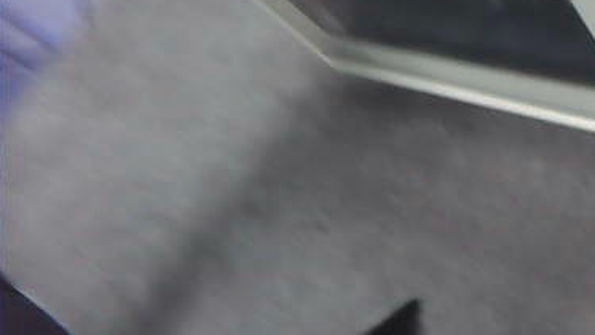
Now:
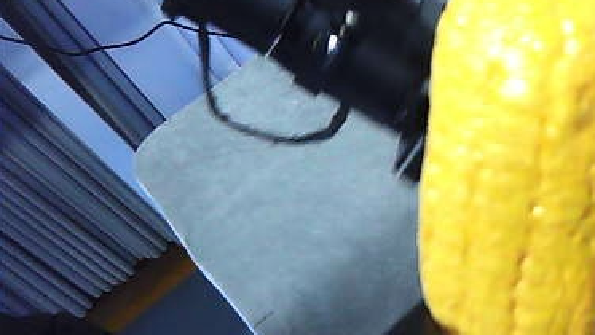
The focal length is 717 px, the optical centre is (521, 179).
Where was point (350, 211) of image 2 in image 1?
[149, 184]
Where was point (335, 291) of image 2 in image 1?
[147, 271]
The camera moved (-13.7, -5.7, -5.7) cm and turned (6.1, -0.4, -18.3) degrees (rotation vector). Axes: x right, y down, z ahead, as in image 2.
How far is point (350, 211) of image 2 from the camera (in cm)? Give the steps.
Match in image 1: (149, 184)
Lens distortion: small
Corrected for the turn = (149, 184) rotated by (-6.1, 0.4, 18.3) degrees = (161, 143)
Shift in x = 161 - 350 = -189 px
Pixels from centre = 161 - 521 = -360 px
Depth = (focal length * move right - pixels from centre * move ahead) / shift = (717 * (-13.7) - (-360) * (-5.7)) / (-189) = (-9822.9 - 2052) / (-189) = -11874.9 / (-189) = 62.8 cm
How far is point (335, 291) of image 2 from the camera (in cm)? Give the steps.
Match in image 1: (147, 271)
Lens distortion: small
Corrected for the turn = (147, 271) rotated by (-6.1, 0.4, 18.3) degrees = (127, 225)
Shift in x = 127 - 335 = -208 px
Pixels from centre = 127 - 521 = -394 px
Depth = (focal length * move right - pixels from centre * move ahead) / shift = (717 * (-13.7) - (-394) * (-5.7)) / (-208) = (-9822.9 - 2245.8) / (-208) = -12068.7 / (-208) = 58.0 cm
